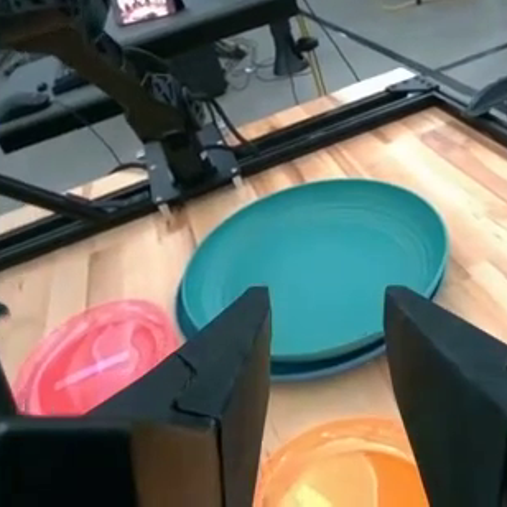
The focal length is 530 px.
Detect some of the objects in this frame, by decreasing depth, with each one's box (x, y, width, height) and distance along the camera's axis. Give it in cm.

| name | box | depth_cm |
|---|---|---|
| teal plate | [181, 179, 267, 185] | 54.0 |
| pink plate | [15, 300, 164, 116] | 51.8 |
| blue plate | [176, 295, 209, 89] | 41.0 |
| orange bowl | [254, 418, 174, 89] | 35.8 |

